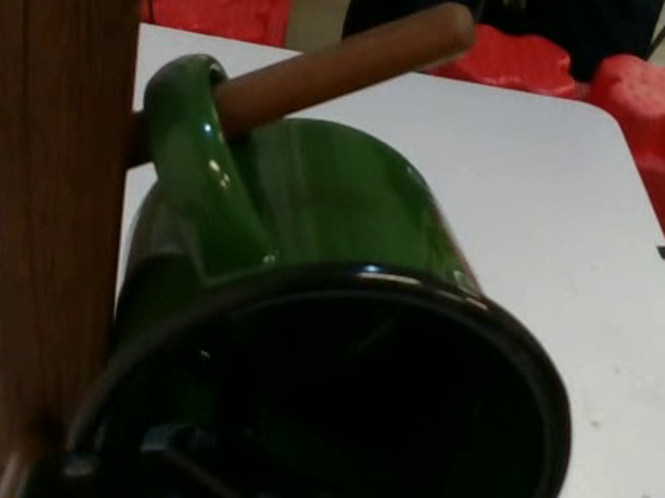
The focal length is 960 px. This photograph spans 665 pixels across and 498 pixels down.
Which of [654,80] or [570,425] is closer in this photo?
[570,425]

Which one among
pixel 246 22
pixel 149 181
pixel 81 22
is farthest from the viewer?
pixel 246 22

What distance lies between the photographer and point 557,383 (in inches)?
6.89

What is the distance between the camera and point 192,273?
171 millimetres

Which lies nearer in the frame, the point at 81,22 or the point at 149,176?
the point at 81,22

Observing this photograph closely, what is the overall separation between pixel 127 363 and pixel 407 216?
58 millimetres

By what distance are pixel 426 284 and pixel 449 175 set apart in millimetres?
543

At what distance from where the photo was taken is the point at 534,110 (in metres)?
0.797

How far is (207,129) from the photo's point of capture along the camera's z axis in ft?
0.536

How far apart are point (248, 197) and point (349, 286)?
0.94 inches

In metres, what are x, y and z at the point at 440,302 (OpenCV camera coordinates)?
(0.018, 0.009, 0.164)

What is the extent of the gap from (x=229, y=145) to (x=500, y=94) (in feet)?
2.152

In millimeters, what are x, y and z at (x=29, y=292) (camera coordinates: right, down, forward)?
(-57, 8, 180)

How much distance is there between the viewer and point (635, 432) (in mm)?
534

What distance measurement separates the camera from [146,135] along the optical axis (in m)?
0.168

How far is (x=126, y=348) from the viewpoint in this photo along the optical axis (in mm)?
164

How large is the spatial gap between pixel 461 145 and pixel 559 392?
0.572 meters

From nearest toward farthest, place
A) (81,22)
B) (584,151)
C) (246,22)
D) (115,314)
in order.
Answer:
(81,22) < (115,314) < (584,151) < (246,22)

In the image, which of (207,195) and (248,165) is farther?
(248,165)

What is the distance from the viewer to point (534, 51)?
3.179ft

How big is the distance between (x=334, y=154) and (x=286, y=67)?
1.13 inches

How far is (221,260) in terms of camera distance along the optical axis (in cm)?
16.1

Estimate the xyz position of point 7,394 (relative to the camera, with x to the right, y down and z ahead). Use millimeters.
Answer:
(-66, 30, 196)
